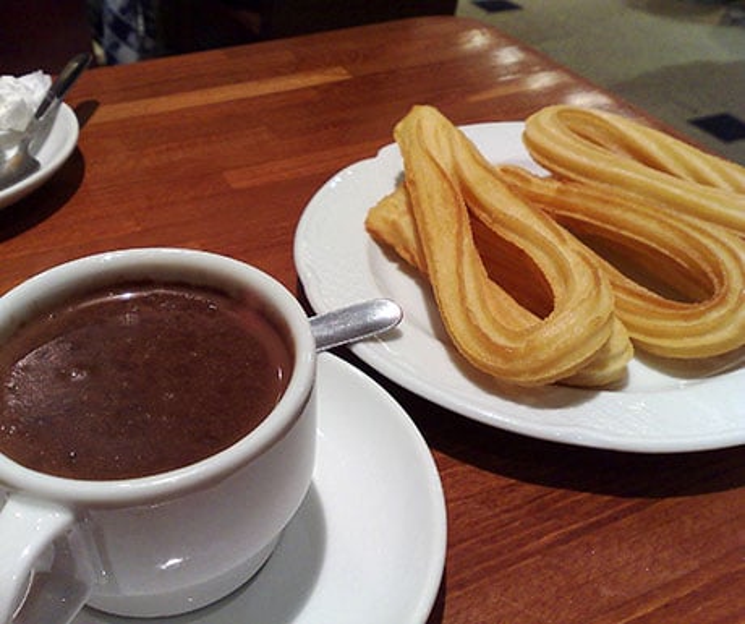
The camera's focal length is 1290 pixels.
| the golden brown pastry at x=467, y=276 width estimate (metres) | 0.053 |
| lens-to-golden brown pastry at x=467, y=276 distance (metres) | 0.470 |
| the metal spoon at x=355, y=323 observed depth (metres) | 0.435 |
